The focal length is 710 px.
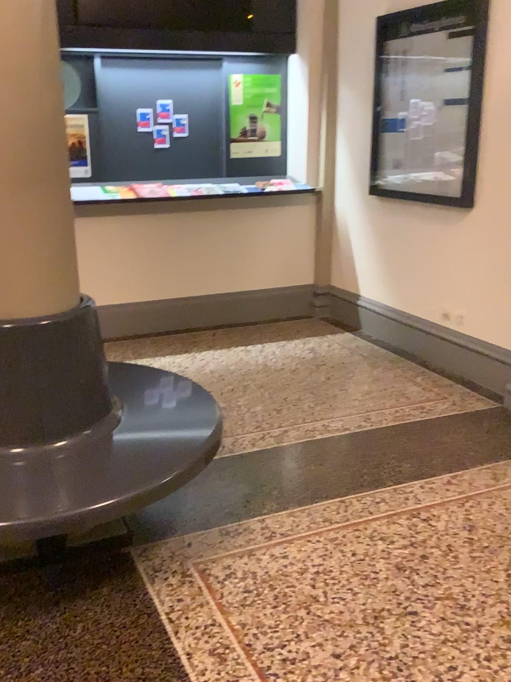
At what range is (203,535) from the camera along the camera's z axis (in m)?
2.63

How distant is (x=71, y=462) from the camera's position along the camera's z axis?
223cm

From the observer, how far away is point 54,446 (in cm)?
231

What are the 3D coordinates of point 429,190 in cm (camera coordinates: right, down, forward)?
(105, -91, 428)

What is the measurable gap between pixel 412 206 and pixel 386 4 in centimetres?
130

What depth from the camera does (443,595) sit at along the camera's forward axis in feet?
7.53

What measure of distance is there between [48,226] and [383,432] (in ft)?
6.46

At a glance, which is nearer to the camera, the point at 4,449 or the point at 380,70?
the point at 4,449

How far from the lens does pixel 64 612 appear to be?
86.4 inches

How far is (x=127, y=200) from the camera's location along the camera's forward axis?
481 cm

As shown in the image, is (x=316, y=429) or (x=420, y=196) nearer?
(x=316, y=429)

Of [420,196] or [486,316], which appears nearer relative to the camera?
[486,316]

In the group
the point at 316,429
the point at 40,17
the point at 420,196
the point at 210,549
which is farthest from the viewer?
the point at 420,196

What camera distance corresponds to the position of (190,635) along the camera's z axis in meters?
2.11

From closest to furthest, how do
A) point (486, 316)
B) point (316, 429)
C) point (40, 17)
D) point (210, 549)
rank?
point (40, 17) < point (210, 549) < point (316, 429) < point (486, 316)

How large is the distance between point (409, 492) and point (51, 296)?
1.64 meters

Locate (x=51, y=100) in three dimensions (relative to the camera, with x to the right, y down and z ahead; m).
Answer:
(-0.64, -0.76, 2.18)

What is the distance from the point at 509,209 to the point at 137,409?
231cm

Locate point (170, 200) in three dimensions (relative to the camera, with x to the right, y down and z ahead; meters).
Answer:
(-0.59, -0.99, 4.91)

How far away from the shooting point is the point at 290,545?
2.57 m

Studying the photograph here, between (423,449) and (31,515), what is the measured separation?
6.43ft

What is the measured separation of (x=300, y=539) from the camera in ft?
8.55

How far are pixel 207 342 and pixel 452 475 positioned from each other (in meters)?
2.30
